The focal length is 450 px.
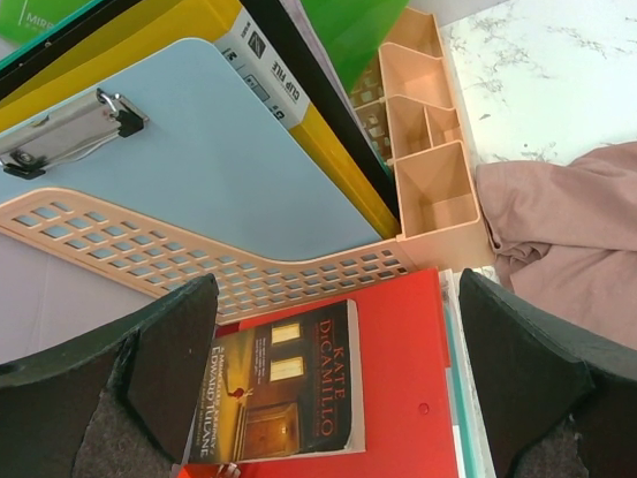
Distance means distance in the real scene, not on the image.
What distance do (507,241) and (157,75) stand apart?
0.313 metres

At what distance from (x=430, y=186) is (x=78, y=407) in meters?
0.405

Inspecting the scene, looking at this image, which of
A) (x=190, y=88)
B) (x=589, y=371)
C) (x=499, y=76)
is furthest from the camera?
(x=499, y=76)

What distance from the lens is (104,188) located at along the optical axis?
30.0 cm

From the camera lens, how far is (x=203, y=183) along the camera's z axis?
0.300 meters

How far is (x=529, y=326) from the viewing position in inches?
3.75

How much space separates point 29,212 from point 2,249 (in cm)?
5.2

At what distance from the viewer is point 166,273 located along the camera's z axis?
417 millimetres

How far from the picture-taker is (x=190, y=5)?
207mm

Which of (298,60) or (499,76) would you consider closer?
(298,60)

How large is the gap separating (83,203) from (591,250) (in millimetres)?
396

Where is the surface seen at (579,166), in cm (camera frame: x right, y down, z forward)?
(23.3, -6.5, 38.7)

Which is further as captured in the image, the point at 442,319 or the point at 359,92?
the point at 359,92

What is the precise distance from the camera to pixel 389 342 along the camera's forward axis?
1.273ft

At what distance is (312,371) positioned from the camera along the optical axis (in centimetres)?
41.0

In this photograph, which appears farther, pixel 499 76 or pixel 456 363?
pixel 499 76

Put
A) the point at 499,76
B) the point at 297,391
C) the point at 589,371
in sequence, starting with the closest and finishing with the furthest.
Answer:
the point at 589,371, the point at 297,391, the point at 499,76

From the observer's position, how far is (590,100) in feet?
1.431

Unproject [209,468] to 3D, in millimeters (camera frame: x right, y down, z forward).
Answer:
(-100, 211, 423)

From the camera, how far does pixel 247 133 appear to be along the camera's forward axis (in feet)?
0.855

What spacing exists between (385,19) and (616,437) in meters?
0.481

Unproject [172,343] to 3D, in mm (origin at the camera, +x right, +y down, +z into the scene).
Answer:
(-35, 25, 112)

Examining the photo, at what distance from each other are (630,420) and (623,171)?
14.48 inches
